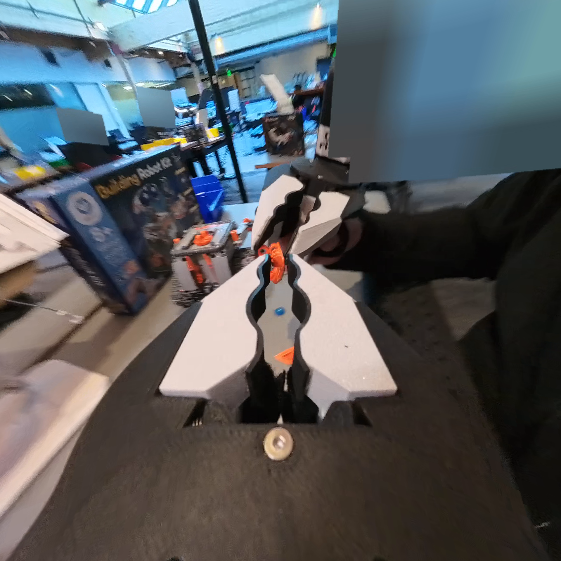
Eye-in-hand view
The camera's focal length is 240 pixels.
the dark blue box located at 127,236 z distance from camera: 16.2 inches
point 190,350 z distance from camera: 2.9 inches
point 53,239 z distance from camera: 12.0 inches
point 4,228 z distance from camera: 11.0 inches
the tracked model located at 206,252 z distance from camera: 13.8 inches
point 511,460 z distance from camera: 7.4 inches
